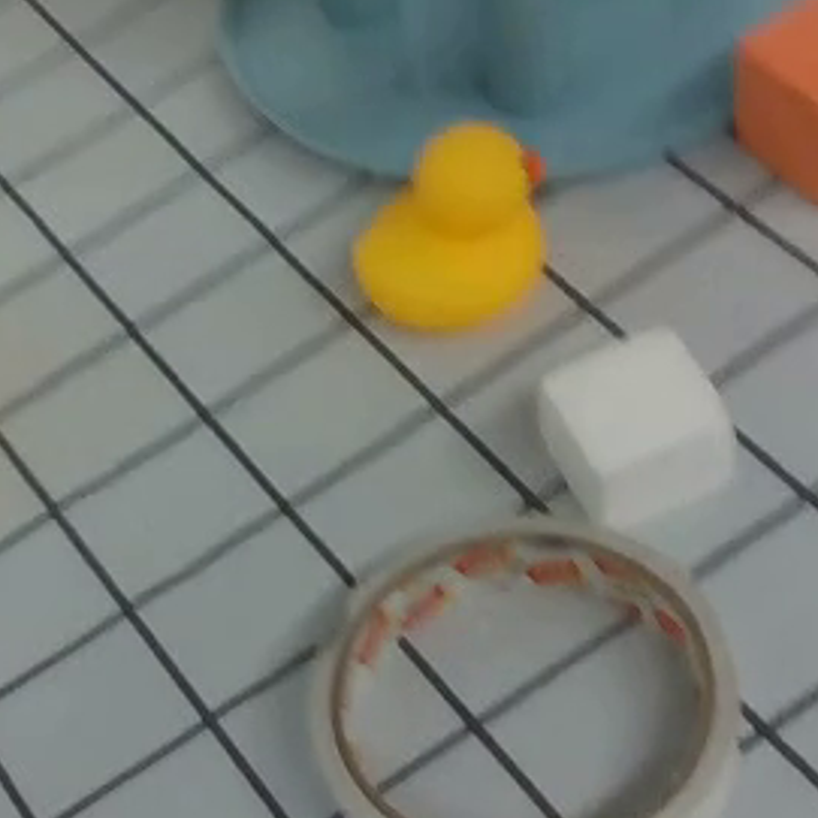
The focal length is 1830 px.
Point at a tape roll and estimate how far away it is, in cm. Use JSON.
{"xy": [568, 556], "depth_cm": 42.2}
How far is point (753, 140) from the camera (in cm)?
49.1
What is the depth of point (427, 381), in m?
0.479
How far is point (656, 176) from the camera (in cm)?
50.1
